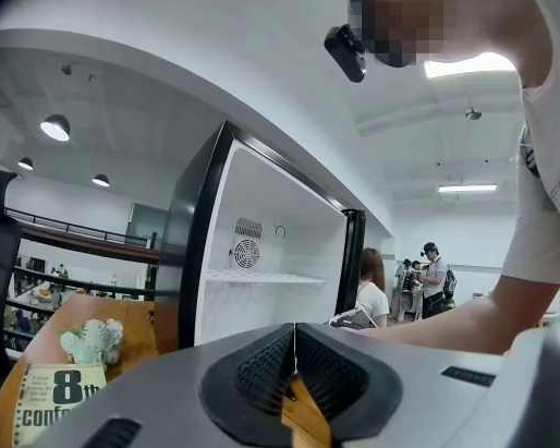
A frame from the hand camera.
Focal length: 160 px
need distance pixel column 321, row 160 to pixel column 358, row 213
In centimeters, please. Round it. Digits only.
147
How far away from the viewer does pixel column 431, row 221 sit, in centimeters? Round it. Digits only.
330
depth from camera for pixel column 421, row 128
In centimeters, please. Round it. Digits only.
200
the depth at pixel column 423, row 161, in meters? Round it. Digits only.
2.63
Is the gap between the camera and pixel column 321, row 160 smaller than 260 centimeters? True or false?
true
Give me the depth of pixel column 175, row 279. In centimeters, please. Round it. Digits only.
19
